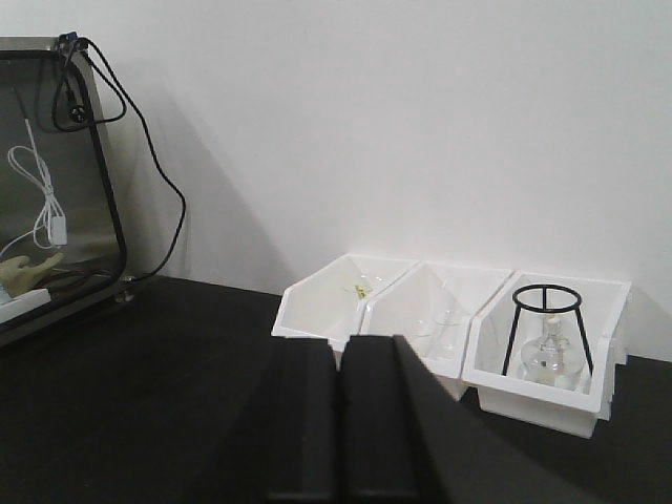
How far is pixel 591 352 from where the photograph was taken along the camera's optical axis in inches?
25.66

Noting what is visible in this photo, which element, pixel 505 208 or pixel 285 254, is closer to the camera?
pixel 505 208

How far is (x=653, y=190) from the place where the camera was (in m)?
0.676

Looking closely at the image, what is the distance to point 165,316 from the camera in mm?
1098

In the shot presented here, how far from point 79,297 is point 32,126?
0.364m

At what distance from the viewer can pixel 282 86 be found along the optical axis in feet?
3.132

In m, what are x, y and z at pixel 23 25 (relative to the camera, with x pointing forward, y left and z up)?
(1.362, 0.810, 0.547)

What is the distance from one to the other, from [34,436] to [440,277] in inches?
25.90

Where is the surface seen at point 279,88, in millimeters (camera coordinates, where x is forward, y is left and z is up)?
(961, 102, 271)

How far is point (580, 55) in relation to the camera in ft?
2.215

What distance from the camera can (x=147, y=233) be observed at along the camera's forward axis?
4.398 feet

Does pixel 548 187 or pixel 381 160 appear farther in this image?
pixel 381 160

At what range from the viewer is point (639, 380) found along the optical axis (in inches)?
27.21

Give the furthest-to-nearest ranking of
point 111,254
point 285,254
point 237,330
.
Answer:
point 111,254 → point 285,254 → point 237,330

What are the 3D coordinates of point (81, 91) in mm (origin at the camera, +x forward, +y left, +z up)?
(1098, 532, 301)

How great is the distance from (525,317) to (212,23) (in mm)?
775

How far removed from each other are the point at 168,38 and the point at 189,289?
558 millimetres

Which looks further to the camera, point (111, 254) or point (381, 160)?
point (111, 254)

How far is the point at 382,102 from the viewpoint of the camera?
0.853m

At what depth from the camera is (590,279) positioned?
0.751m

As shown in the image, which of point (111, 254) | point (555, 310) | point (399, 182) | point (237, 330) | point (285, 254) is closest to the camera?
point (555, 310)

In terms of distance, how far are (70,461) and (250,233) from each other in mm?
561
